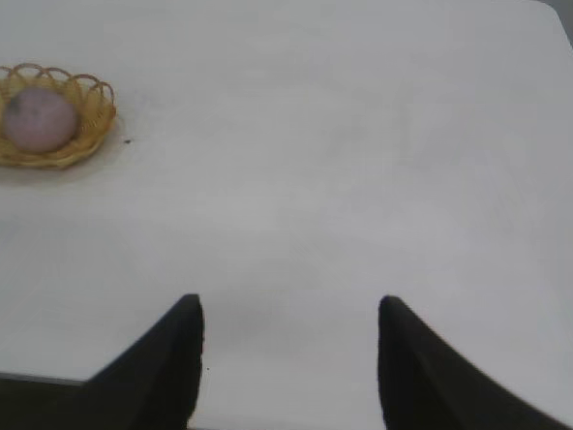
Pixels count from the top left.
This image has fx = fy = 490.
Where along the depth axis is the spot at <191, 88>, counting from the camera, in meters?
0.50 m
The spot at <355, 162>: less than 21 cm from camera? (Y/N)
N
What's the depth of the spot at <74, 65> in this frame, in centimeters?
52 cm
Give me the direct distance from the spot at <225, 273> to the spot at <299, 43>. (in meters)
0.30 m
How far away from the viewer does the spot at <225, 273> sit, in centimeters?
37 cm
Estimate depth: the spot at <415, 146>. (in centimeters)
46 cm
